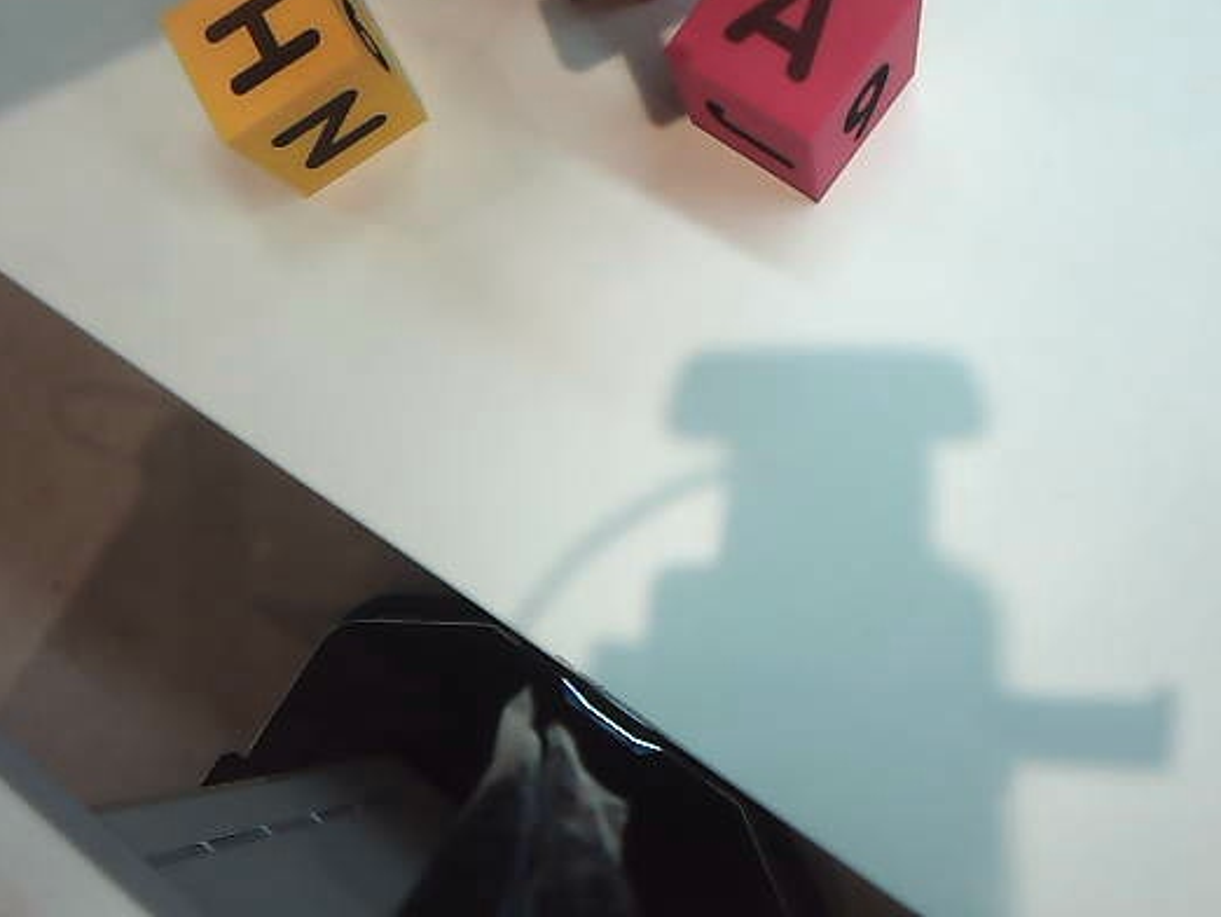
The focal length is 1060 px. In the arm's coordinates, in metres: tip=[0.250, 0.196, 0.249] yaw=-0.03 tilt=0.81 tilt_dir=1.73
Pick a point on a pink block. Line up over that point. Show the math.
Pink block: at (796, 52)
Going straight down, the gripper lands at: (765, 662)
Offset right in the image: about 0.015 m
Offset up in the image: about 0.160 m
Image right, in the arm's axes = (cos(yaw), sin(yaw)) = (cos(-0.03), sin(-0.03)) = (1.000, -0.030)
Image up, in the arm's axes = (-sin(yaw), cos(yaw)) = (0.030, 1.000)
Move = offset right * image right + offset up * image up = 0.015 * (1.000, -0.030) + 0.160 * (0.030, 1.000) = (0.020, 0.160) m
New position = tip + move = (0.250, 0.196) + (0.020, 0.160) = (0.270, 0.356) m
Distance to move = sqrt(0.020^2 + 0.160^2) = 0.161 m
Lined up before moving (within 0.02 m)? 0.161 >= 0.02, so no
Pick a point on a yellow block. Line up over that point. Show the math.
Yellow block: at (291, 64)
Going straight down, the gripper lands at: (765, 662)
Offset right in the image: about -0.133 m
Offset up in the image: about 0.169 m
Image right, in the arm's axes = (cos(yaw), sin(yaw)) = (cos(-0.03), sin(-0.03)) = (1.000, -0.030)
Image up, in the arm's axes = (-sin(yaw), cos(yaw)) = (0.030, 1.000)
Move = offset right * image right + offset up * image up = -0.133 * (1.000, -0.030) + 0.169 * (0.030, 1.000) = (-0.128, 0.173) m
New position = tip + move = (0.250, 0.196) + (-0.128, 0.173) = (0.122, 0.369) m
Distance to move = sqrt((-0.128)^2 + 0.173^2) = 0.215 m
Lined up before moving (within 0.02 m)? 0.215 >= 0.02, so no
